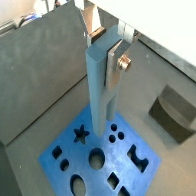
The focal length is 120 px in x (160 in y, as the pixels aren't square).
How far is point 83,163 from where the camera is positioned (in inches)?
12.07

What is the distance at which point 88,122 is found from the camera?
0.355 metres

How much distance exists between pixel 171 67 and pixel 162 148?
0.996ft

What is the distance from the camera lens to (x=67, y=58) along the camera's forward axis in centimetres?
44.7

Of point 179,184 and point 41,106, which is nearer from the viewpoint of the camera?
point 179,184

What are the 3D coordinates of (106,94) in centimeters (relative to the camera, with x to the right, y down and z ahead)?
(1.5, -0.4, 16.7)

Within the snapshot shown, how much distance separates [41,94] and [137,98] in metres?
0.349

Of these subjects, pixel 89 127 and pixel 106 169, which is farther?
pixel 89 127

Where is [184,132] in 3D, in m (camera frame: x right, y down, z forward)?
(0.259, 0.074, 0.345)

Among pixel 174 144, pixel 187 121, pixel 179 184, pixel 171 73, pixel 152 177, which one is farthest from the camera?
pixel 171 73

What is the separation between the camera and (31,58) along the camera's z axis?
0.386 metres

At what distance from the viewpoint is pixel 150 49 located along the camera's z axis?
580 millimetres

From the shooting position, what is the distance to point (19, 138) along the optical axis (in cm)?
38.5

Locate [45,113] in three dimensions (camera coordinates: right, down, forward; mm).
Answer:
(-178, 40, 424)

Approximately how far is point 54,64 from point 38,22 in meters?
0.111

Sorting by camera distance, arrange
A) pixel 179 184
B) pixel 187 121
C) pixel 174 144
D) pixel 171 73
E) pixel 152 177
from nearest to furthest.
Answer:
pixel 152 177 → pixel 179 184 → pixel 174 144 → pixel 187 121 → pixel 171 73

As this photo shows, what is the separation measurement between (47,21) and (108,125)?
33.0 centimetres

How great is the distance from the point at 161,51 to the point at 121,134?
394 millimetres

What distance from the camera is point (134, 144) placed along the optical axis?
329 mm

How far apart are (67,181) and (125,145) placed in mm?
166

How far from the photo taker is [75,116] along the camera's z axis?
0.419 meters

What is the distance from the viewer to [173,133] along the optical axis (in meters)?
0.379

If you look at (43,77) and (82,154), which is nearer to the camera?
(82,154)
